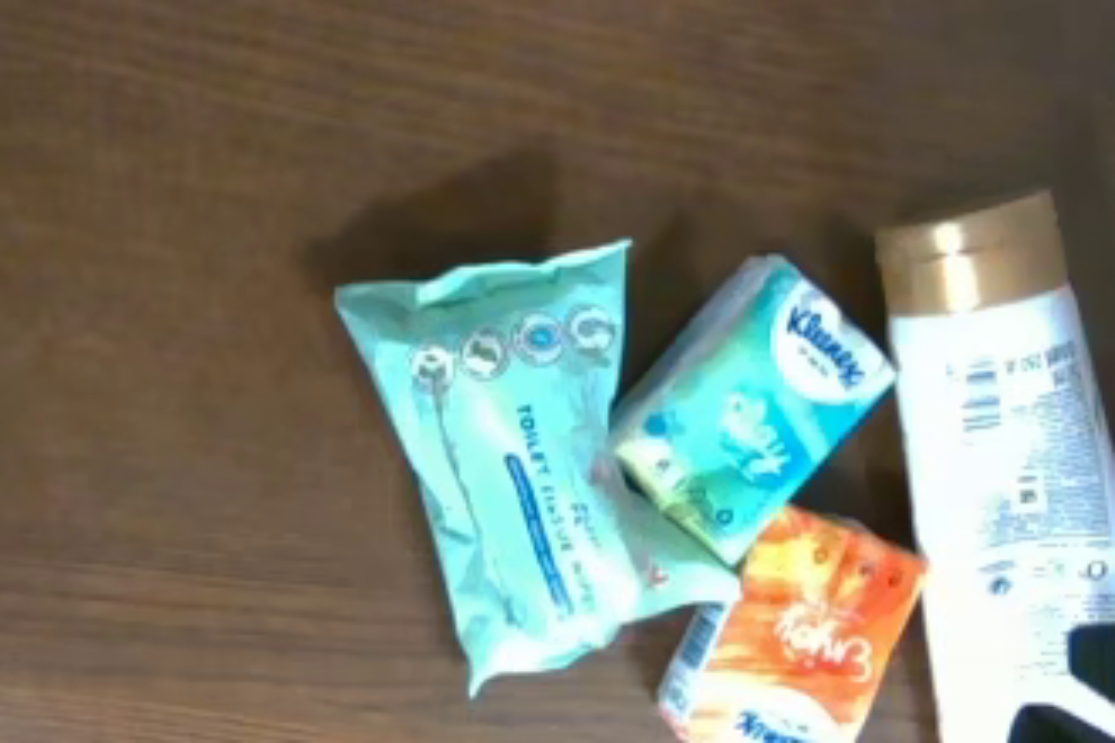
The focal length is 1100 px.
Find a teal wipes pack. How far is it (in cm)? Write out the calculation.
Pixel: (494, 346)
Edge pixels: (479, 268), (602, 644)
Apparent size = √((602 − 479)² + (644 − 268)²) = 396 px
Actual size ≈ 10.9 cm
Depth = focal length × actual size ÷ apparent size = 1100 × 10.9 ÷ 396 = 30.3 cm
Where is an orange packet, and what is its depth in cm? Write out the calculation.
Pixel: (772, 687)
Edge pixels: (701, 608), (879, 681)
Apparent size = √((879 − 701)² + (681 − 608)²) = 192 px
Actual size ≈ 5.8 cm
Depth = focal length × actual size ÷ apparent size = 1100 × 5.8 ÷ 192 = 33.2 cm
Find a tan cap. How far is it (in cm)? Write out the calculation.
Pixel: (974, 261)
Edge pixels: (882, 282), (1059, 238)
Apparent size = √((1059 − 882)² + (282 − 238)²) = 182 px
Actual size ≈ 5.1 cm
Depth = focal length × actual size ÷ apparent size = 1100 × 5.1 ÷ 182 = 30.8 cm
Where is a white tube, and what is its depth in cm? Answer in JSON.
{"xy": [1025, 535], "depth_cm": 31.7}
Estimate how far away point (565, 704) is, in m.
0.336
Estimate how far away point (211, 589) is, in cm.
32.2
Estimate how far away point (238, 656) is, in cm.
32.4
